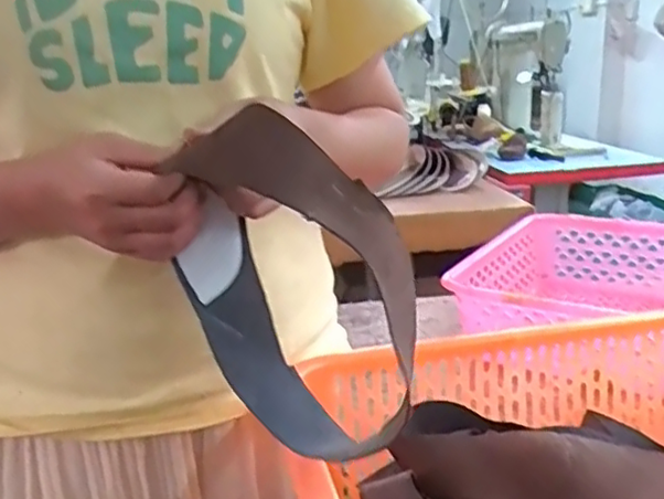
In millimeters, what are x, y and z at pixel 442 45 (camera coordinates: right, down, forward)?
(431, -791, 2739)

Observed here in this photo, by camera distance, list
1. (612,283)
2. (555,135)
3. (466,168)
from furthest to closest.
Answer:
1. (555,135)
2. (466,168)
3. (612,283)

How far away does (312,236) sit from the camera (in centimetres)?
63.6

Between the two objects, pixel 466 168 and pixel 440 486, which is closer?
pixel 440 486

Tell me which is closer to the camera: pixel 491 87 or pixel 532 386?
pixel 532 386

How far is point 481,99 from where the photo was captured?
8.718 feet

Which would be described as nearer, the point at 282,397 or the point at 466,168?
the point at 282,397

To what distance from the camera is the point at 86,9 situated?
0.504m

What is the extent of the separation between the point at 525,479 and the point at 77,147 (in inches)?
15.99

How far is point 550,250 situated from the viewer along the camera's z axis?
3.945 feet

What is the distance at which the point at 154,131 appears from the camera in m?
0.536

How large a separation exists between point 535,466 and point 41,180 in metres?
0.415

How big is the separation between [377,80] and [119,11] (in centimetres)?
27.6

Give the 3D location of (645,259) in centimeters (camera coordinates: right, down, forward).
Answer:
(50.9, 1.7, 114.4)

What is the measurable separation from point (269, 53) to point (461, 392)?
1.156 feet

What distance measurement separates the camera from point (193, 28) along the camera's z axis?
1.700 ft

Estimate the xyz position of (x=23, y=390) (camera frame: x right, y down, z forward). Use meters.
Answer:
(-0.238, 0.109, 0.545)

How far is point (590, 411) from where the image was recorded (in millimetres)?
687

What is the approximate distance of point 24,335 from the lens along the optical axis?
1.775 ft

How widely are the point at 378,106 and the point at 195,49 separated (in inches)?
9.07

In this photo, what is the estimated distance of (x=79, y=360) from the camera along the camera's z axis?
0.530 m

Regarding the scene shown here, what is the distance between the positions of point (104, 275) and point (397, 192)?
4.729 ft

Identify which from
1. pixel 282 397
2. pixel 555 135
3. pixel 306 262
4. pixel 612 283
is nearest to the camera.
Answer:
pixel 282 397
